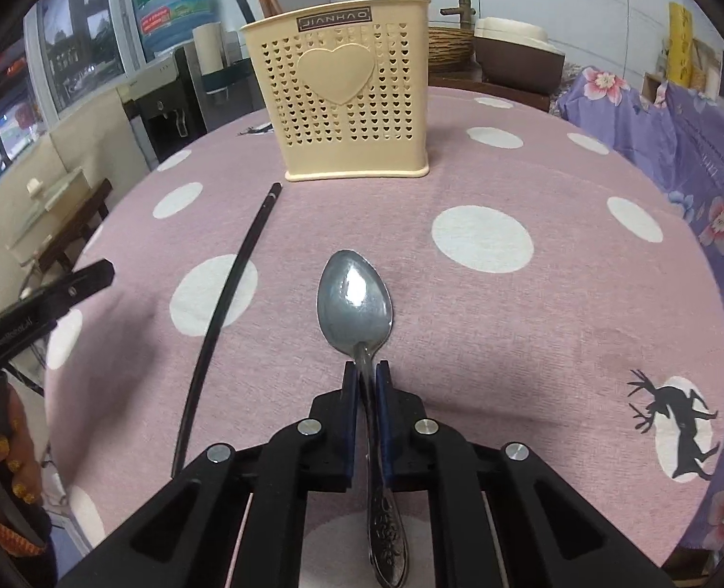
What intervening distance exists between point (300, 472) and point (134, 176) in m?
1.20

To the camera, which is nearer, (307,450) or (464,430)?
(307,450)

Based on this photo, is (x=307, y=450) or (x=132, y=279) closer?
(x=307, y=450)

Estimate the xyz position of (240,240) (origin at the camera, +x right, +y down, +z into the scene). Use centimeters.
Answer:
(-9.2, -4.1, 20.8)

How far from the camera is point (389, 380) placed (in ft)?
0.35

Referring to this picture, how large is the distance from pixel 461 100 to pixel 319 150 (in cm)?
34.8

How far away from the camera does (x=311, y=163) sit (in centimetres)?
24.2

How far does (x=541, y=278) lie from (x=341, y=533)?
170 mm

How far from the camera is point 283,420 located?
12.1 cm

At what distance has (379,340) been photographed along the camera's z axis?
13.9 centimetres

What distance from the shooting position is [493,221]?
19.1cm

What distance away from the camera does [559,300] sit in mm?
143

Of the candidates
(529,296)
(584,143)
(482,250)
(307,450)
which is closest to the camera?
(307,450)

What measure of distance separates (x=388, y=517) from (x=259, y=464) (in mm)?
62

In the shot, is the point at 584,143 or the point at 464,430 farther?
the point at 584,143

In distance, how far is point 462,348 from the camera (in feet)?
0.44

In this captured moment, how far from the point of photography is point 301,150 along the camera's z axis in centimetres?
23.2

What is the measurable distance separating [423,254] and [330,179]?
12.5cm

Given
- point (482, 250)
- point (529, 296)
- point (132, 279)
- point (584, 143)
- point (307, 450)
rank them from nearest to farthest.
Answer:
point (307, 450) → point (529, 296) → point (482, 250) → point (132, 279) → point (584, 143)

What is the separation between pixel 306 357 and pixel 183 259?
5.73 inches

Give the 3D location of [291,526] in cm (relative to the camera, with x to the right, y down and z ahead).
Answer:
(-1.4, 4.6, 4.4)

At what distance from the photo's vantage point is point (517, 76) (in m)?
0.47

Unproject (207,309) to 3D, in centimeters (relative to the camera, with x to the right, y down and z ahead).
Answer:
(-9.8, 1.0, 16.8)
